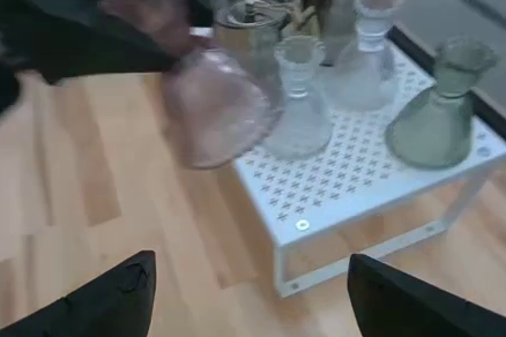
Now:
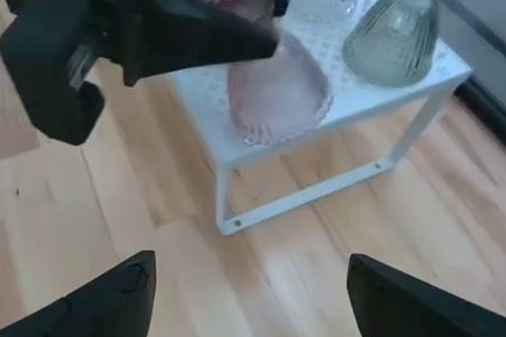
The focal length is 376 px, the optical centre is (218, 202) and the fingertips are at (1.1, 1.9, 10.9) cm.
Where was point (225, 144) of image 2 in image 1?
[283, 222]
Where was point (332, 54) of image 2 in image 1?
[374, 141]
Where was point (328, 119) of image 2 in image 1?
[373, 201]
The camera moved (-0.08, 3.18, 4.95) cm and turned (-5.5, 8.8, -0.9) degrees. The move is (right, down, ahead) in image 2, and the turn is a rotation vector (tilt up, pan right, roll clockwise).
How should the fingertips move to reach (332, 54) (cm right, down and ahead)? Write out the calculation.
Match in image 1: (374, 141)
Lens distortion: small
Without the rotation = (374, 141) rotated by (5.5, -8.8, 0.9) degrees = (313, 109)
Disparity in y = 109 - 54 = 55 px
Pixels from centre = 109 - 202 = -93 px
Depth = (focal length * move down - pixels from centre * move ahead) / disparity = (376 * 3.18 - (-93) * 4.95) / 55 = (1195.68 - (-460.35)) / 55 = 1656.03 / 55 = 30.1 cm
Right of the camera = (x - centre x) * depth / focal length = (332 - 218) * 30.1 / 376 = 9.1 cm
Down from the camera = (y - centre y) * depth / focal length = (54 - 202) * 30.1 / 376 = -11.8 cm
Offset = (right, down, depth) - fingertips = (9.1, -11.8, 30.1) - (1.1, 1.9, 10.9) = (8.0, -13.7, 19.2) cm
Between the fingers? no
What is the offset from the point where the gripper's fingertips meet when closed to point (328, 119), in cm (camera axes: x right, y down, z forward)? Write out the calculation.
Match in image 1: (373, 201)
Lens distortion: small
Without the rotation = (373, 201) rotated by (5.5, -8.8, 0.9) degrees = (310, 168)
Disparity in y = 168 - 119 = 49 px
Pixels from centre = 168 - 202 = -34 px
Depth = (focal length * move down - pixels from centre * move ahead) / disparity = (376 * 3.18 - (-34) * 4.95) / 49 = (1195.68 - (-168.3)) / 49 = 1363.98 / 49 = 27.8 cm
Right of the camera ~ 8.2 cm
Down from the camera ~ -6.3 cm
Offset = (right, down, depth) - fingertips = (8.2, -6.3, 27.8) - (1.1, 1.9, 10.9) = (7.1, -8.2, 16.9) cm
Between the fingers? no
